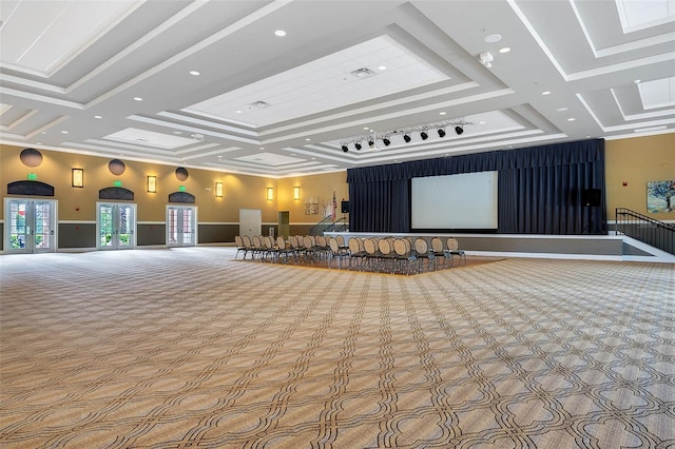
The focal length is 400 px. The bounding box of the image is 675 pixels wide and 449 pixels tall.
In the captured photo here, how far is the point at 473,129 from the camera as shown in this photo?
44.1ft

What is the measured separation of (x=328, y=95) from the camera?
9789 millimetres

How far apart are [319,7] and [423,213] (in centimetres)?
1355

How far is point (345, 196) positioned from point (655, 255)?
43.6 feet

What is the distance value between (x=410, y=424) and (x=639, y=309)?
4977 millimetres

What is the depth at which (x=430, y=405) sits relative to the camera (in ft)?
8.91

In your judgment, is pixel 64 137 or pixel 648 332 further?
pixel 64 137

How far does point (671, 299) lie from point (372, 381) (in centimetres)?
590

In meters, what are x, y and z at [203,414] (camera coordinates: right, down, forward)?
(-0.87, 1.23, 2.57)

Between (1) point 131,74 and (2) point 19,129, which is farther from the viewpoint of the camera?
(2) point 19,129

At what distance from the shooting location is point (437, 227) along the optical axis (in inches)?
682

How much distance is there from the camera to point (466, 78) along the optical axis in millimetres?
8328

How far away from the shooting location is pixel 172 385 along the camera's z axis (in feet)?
9.95

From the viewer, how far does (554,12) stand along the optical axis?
5.69 meters

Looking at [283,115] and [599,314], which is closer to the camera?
[599,314]

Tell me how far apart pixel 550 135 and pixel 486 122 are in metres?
2.48

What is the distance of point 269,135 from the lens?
13.4 m

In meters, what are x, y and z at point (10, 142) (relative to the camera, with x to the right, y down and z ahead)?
(-12.00, -3.00, 14.52)

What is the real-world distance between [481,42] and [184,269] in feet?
28.5

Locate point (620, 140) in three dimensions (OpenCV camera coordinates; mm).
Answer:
(9384, -2779, 13133)

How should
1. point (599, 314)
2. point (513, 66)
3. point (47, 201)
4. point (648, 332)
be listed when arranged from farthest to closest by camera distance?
point (47, 201)
point (513, 66)
point (599, 314)
point (648, 332)

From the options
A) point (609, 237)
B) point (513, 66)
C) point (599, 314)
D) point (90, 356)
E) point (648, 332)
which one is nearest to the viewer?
point (90, 356)

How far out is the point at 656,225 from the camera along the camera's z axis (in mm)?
12281
